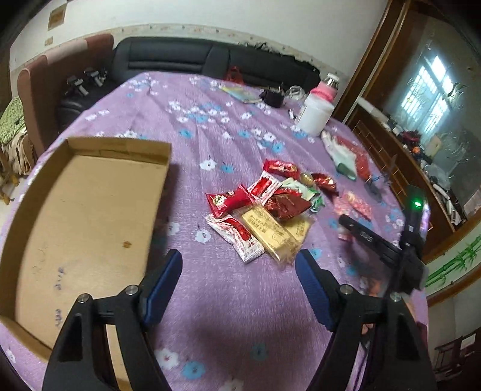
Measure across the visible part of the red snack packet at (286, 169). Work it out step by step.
Physical span ≈ 6.7 cm
Endpoints: (263, 164), (300, 172)
Span in pixels = sqrt((300 - 263)^2 + (172 - 164)^2) = 38 px
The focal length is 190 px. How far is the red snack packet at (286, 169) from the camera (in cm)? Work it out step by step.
Depth = focal length * physical span / span in pixels = 190 * 6.7 / 38 = 33.5 cm
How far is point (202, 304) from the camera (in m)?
0.168
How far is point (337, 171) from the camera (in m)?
0.404
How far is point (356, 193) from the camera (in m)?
0.374
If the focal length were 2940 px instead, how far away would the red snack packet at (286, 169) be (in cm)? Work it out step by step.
Depth = focal length * physical span / span in pixels = 2940 * 6.7 / 38 = 518.4 cm
